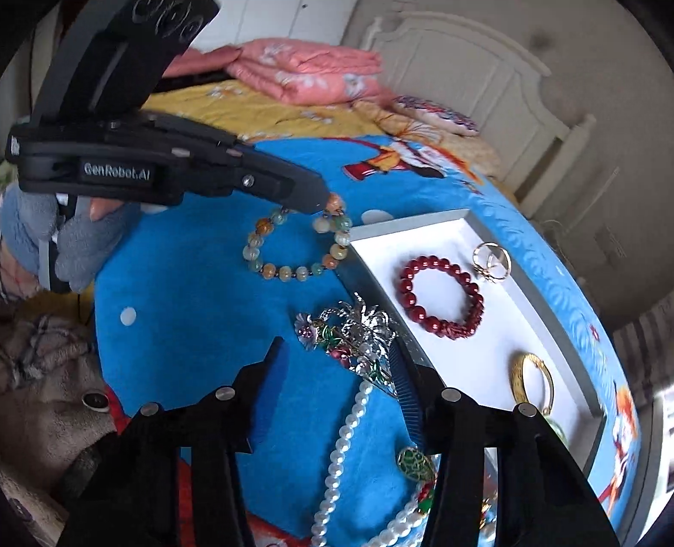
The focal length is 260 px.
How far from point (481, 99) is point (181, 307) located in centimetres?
136.6

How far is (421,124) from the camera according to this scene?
0.834 metres

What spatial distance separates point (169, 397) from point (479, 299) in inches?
9.12

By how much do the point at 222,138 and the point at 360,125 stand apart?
34.56 inches

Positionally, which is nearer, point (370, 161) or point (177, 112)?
point (370, 161)

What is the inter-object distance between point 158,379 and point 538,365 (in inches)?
11.61

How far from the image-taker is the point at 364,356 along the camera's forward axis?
142 mm

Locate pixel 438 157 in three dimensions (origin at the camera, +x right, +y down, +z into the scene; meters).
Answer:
(0.184, -0.213, 0.422)

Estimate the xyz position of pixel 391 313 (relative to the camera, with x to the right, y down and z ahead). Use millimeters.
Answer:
(30, 23, 145)

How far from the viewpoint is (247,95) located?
2.777 ft

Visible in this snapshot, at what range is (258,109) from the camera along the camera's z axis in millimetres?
763

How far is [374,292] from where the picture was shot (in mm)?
154

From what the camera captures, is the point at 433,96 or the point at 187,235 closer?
the point at 187,235

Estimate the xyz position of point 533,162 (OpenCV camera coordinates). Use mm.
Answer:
(822, -474, 803)

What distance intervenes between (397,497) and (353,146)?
0.381 meters

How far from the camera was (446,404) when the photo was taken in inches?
2.71

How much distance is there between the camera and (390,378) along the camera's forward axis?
141mm

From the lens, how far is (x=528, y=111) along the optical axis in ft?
2.394

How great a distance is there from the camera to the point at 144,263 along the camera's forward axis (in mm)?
149

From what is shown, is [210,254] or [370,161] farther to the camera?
[370,161]

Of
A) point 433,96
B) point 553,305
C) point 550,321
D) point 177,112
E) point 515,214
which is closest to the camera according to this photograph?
point 550,321

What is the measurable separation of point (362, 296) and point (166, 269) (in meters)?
0.134

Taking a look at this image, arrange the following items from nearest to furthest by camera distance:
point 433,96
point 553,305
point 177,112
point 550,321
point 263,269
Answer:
point 263,269, point 550,321, point 553,305, point 177,112, point 433,96
